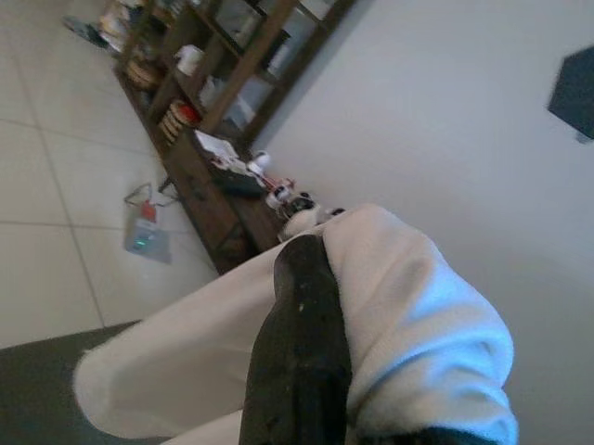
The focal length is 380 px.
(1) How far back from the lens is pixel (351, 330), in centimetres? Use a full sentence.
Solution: The distance between the lens and pixel (351, 330) is 6.7cm.
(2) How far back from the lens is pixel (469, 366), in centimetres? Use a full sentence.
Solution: The distance between the lens and pixel (469, 366) is 6.1cm.
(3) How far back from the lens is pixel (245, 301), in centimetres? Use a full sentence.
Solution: The distance between the lens and pixel (245, 301) is 11.0cm.
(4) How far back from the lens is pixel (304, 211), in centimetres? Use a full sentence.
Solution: The distance between the lens and pixel (304, 211) is 115.3cm.
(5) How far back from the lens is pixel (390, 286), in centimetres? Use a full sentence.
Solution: The distance between the lens and pixel (390, 286) is 6.9cm.
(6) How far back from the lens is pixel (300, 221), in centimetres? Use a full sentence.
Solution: The distance between the lens and pixel (300, 221) is 113.2cm.
